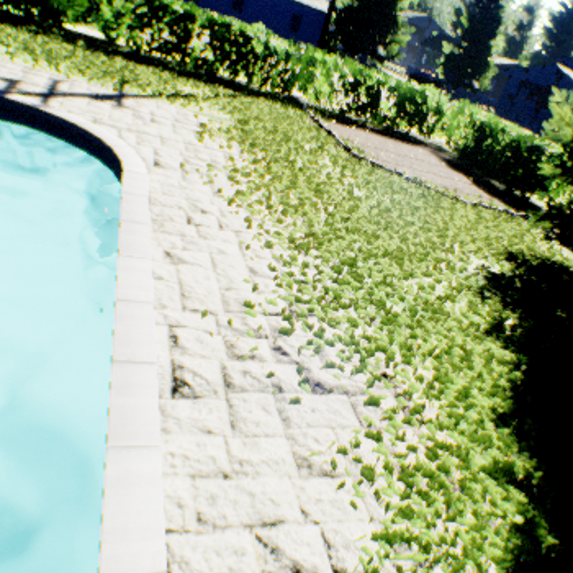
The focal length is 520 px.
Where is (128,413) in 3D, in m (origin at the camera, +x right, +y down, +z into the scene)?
(-1.00, 0.82, 3.65)

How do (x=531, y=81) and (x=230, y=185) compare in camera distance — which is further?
(x=531, y=81)

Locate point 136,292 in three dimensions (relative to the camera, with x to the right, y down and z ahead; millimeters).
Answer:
(-1294, 43, 4935)

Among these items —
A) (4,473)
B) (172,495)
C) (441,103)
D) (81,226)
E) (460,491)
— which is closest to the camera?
(172,495)

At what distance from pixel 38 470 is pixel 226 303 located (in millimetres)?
3151

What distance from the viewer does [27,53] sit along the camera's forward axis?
12.1m

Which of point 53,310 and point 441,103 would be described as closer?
point 53,310

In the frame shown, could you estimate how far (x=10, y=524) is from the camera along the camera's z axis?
19.0 feet

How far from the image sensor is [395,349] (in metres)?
5.19

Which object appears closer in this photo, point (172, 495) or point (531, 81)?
point (172, 495)

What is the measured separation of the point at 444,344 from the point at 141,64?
12.9m

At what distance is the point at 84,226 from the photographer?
9.31 m

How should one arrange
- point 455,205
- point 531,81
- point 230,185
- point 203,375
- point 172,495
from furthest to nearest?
point 531,81, point 455,205, point 230,185, point 203,375, point 172,495

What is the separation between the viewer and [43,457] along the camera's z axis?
6.64 meters

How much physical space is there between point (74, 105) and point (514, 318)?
26.7 feet

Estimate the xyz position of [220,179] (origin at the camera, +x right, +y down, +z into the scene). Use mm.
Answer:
(-985, -1700, 8455)

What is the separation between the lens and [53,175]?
9.31 meters

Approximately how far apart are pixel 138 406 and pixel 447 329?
3.67 m

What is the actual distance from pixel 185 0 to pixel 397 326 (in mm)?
49820

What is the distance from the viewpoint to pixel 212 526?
310cm

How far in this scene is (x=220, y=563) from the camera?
2.91 m

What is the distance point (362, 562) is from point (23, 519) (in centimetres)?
424

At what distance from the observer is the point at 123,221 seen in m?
6.11
